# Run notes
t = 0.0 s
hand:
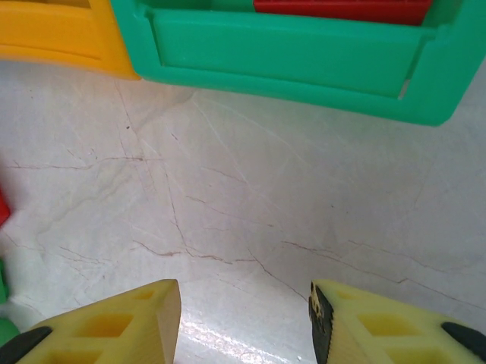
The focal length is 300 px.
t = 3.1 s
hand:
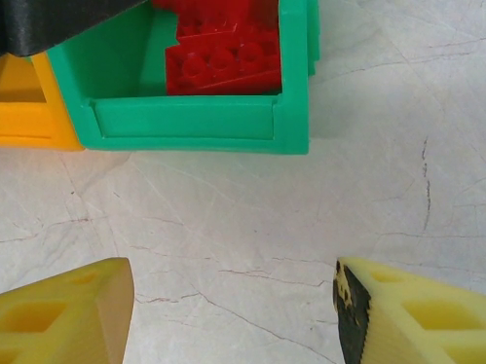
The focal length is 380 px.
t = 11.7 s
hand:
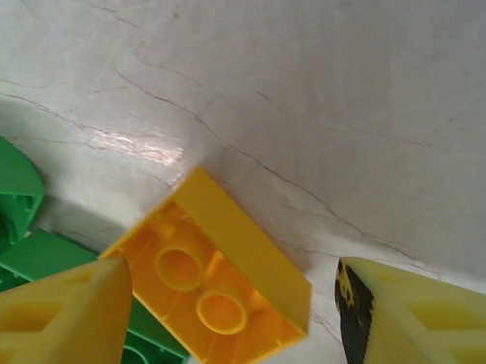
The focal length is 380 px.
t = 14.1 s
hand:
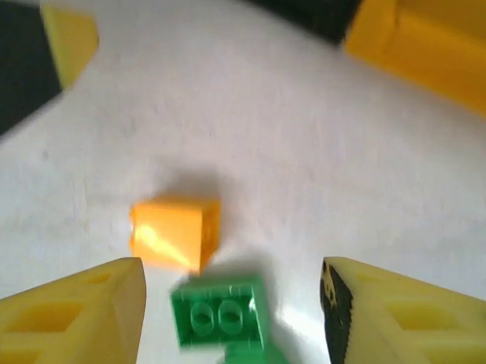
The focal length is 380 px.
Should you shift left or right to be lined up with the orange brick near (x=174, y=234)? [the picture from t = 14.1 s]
left
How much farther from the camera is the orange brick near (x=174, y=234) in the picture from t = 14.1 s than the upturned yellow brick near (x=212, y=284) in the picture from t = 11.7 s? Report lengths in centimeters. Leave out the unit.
9.0
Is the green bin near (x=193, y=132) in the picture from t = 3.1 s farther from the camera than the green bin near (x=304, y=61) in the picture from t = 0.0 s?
yep
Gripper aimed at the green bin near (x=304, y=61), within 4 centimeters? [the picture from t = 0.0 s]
nope
